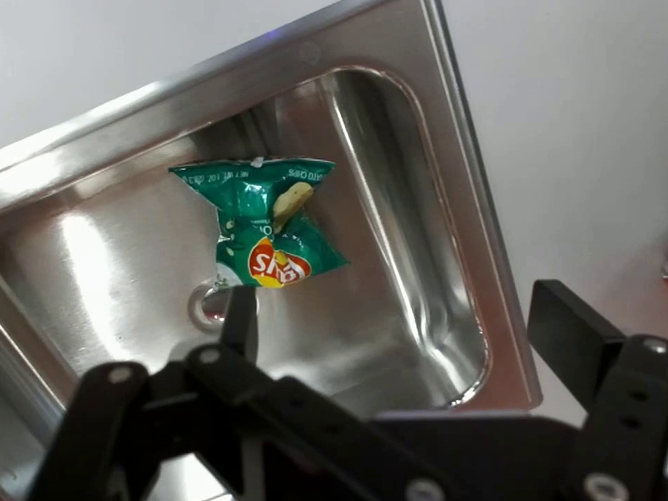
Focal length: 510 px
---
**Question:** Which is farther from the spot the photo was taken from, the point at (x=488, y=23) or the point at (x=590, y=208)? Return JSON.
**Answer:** {"answer": "point at (x=590, y=208)"}

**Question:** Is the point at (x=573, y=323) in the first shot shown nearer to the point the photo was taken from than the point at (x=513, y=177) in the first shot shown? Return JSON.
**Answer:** {"answer": true}

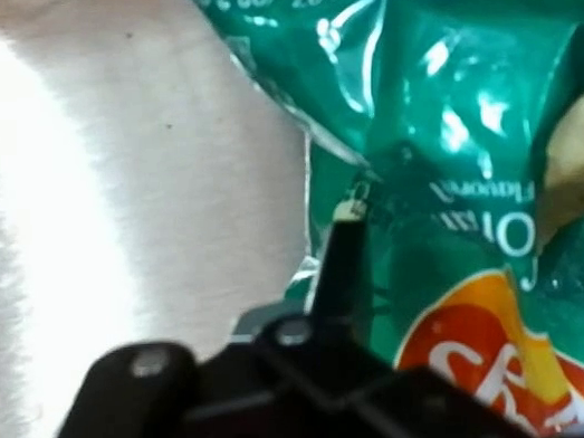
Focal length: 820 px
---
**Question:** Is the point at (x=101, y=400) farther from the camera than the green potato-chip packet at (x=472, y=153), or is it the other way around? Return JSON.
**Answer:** {"answer": "green potato-chip packet at (x=472, y=153)"}

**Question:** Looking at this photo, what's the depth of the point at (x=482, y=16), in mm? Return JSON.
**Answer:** {"answer_mm": 134}

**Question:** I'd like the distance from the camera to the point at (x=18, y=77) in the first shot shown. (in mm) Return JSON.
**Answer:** {"answer_mm": 303}

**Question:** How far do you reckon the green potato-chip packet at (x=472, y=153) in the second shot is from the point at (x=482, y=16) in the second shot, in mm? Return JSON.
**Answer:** {"answer_mm": 24}

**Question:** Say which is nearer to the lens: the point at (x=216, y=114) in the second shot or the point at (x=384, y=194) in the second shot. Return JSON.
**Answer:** {"answer": "point at (x=384, y=194) in the second shot"}

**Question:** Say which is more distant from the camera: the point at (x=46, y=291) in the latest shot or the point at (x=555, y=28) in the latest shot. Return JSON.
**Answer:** {"answer": "point at (x=46, y=291) in the latest shot"}

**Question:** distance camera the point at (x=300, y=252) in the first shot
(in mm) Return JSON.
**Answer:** {"answer_mm": 387}

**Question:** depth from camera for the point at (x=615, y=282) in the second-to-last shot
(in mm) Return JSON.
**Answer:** {"answer_mm": 435}

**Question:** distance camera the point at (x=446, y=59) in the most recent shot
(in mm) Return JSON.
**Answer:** {"answer_mm": 136}

